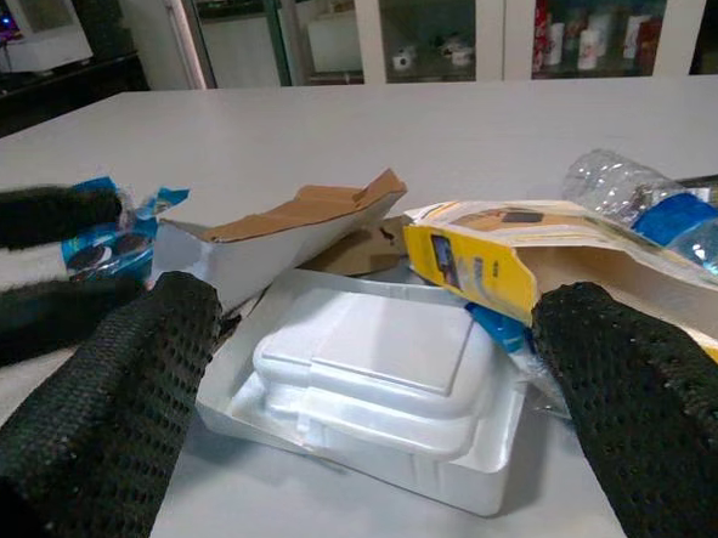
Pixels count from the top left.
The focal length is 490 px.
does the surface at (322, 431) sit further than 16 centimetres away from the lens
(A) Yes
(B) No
A
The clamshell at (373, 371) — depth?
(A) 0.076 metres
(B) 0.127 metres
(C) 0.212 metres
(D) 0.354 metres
C
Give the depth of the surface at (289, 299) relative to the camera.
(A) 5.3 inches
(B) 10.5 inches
B
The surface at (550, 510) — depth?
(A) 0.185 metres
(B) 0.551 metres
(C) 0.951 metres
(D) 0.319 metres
A
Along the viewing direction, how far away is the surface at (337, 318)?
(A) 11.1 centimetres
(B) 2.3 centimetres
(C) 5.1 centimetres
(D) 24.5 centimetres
D
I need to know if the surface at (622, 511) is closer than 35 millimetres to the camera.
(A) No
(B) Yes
A
